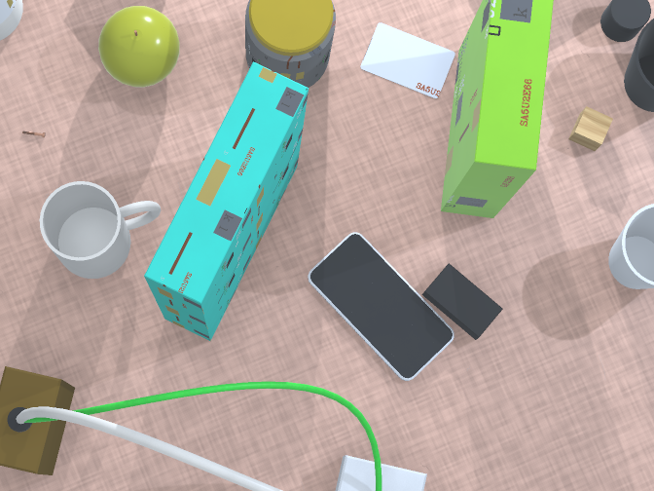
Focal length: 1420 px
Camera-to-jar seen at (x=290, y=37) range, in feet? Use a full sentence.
Seen from the camera, the jar seen at (x=290, y=37) lies at a depth of 4.3 ft.
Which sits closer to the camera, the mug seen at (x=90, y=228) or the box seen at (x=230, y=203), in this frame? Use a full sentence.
Depth-wise, of the mug seen at (x=90, y=228) and the box seen at (x=230, y=203), the nearer is the box.
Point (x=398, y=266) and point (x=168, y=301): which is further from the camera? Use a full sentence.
Between point (x=398, y=266) and point (x=168, y=301), the more distant from the lens is point (x=398, y=266).
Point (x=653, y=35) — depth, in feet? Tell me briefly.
The camera sees point (x=653, y=35) at a depth of 4.7 ft.
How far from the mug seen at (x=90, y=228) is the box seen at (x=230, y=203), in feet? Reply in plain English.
Straight-line distance, the box seen at (x=230, y=203) to the mug seen at (x=90, y=228): 1.0 ft.
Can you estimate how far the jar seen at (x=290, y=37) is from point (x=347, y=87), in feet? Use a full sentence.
As the crow flies, point (x=347, y=87) to the jar seen at (x=290, y=37) is 0.5 ft.
